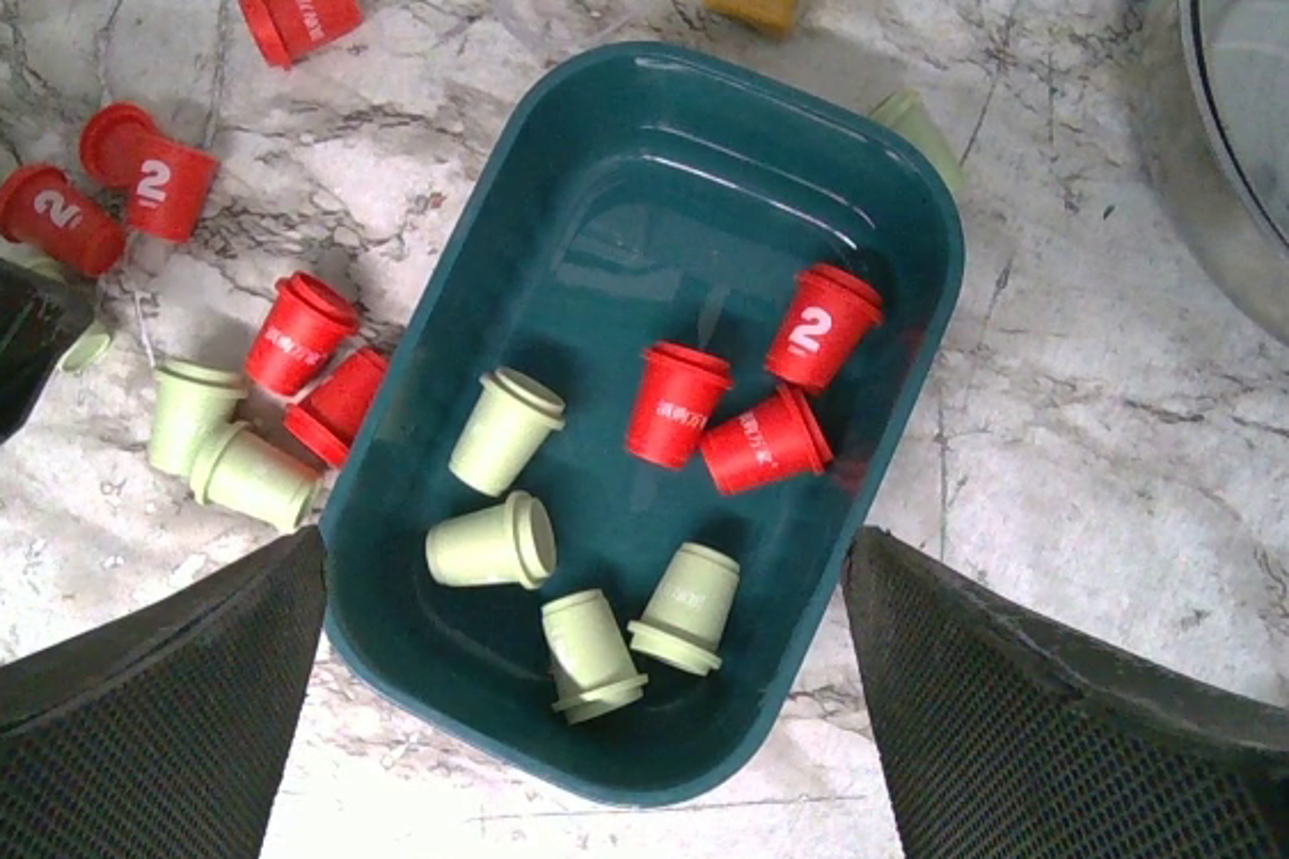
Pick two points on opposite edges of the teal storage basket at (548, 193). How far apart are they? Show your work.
Real size ≈ 24.4 cm
Opposite edges: (488, 752), (788, 88)
Apparent size = √((788 - 488)² + (752 - 88)²) = 729 px
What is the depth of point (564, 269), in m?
0.369
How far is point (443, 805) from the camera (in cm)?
35.6
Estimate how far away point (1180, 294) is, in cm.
35.5
